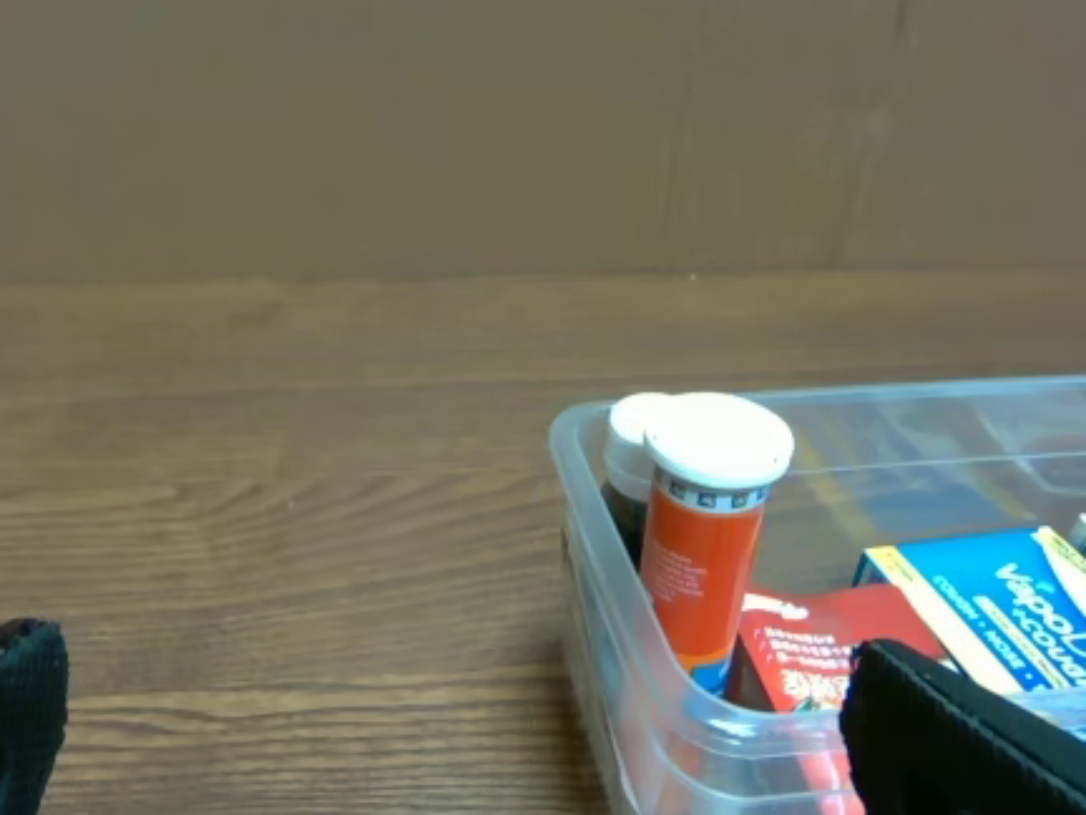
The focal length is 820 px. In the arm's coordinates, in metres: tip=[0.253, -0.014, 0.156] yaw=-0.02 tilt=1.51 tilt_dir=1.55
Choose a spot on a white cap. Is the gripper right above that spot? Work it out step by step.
White cap: pixel (720, 441)
Where the gripper would land: below the picture
Gap right in the picture ≈ 0.064 m
Gap up in the picture ≈ 0.092 m
Picture right, in the arm's axes = (cos(yaw), sin(yaw)) = (cos(-0.02), sin(-0.02)) = (1.000, -0.020)
Picture up, in the arm's axes = (-sin(yaw), cos(yaw)) = (0.020, 1.000)
Move = gap right · picture right + gap up · picture up = 0.064 · (1.000, -0.020) + 0.092 · (0.020, 1.000) = (0.066, 0.091) m
New position = tip + move = (0.253, -0.014) + (0.066, 0.091) = (0.319, 0.077) m
Distance to move = √(0.066² + 0.091²) = 0.112 m
Lined up (within 0.02 m)? 0.112 ≥ 0.02, so no
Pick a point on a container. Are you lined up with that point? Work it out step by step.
Container: pixel (933, 461)
Where the gripper would land: below the picture
Gap right in the picture ≈ 0.183 m
Gap up in the picture ≈ 0.183 m
Picture right, in the arm's axes = (cos(yaw), sin(yaw)) = (cos(-0.02), sin(-0.02)) = (1.000, -0.020)
Picture up, in the arm's axes = (-sin(yaw), cos(yaw)) = (0.020, 1.000)
Move = gap right · picture right + gap up · picture up = 0.183 · (1.000, -0.020) + 0.183 · (0.020, 1.000) = (0.187, 0.179) m
New position = tip + move = (0.253, -0.014) + (0.187, 0.179) = (0.440, 0.165) m
Distance to move = √(0.187² + 0.179²) = 0.259 m
Lined up (within 0.02 m)? 0.259 ≥ 0.02, so no
